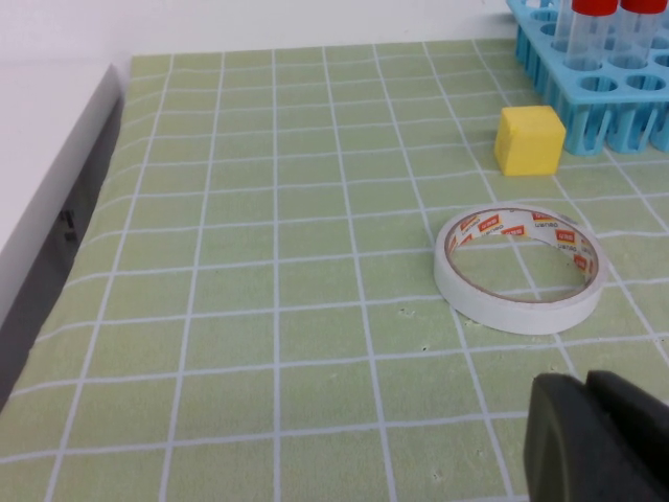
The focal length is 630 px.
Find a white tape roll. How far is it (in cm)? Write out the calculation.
Pixel: (500, 313)
Edge pixels: (435, 253), (603, 284)
Size in pixels = √((603 - 435)² + (284 - 253)²) = 171 px
True size ≈ 9.2 cm
Distance from the camera = focal length × true size / size in pixels = 630 × 9.2 / 171 = 33.9 cm
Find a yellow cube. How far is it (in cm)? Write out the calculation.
Pixel: (530, 135)
Edge pixels: (530, 107), (530, 175)
Size in pixels = 175 - 107 = 68 px
True size ≈ 4.9 cm
Distance from the camera = focal length × true size / size in pixels = 630 × 4.9 / 68 = 45.4 cm
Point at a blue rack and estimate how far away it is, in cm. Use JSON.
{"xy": [612, 104], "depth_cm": 45.2}
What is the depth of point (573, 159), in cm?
48.0
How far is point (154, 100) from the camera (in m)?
0.582
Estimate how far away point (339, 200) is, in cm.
44.9
